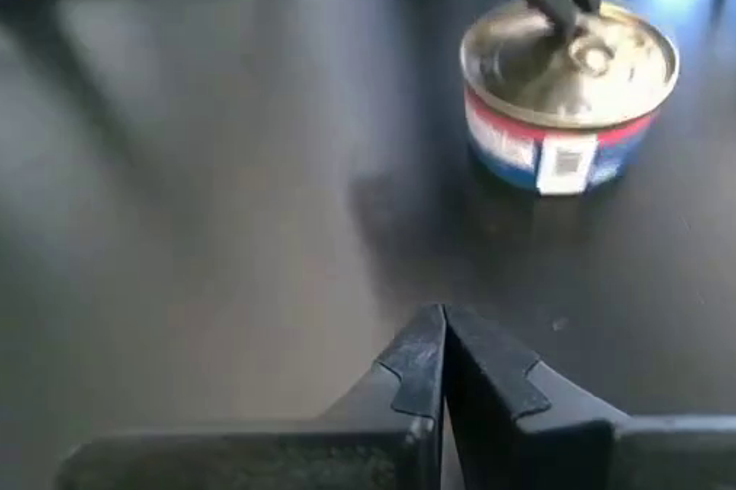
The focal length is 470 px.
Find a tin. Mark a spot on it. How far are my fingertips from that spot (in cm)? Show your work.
Where the fingertips would meet: pixel (448, 321), depth ≈ 10.9 cm
Tin: pixel (570, 96), depth ≈ 18.1 cm
Forward = object depth − fingertip depth = 18.1 − 10.9 = 7.2 cm
Right of the fingertips ≈ 5.4 cm
Down from the fingertips ≈ -7.4 cm
Distance = √(forward² + right² + down²) = √(7.2² + 5.4² + (-7.4)²) = 11.7 cm
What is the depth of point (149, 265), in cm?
20.7
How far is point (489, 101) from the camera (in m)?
0.19
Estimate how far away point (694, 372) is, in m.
0.16
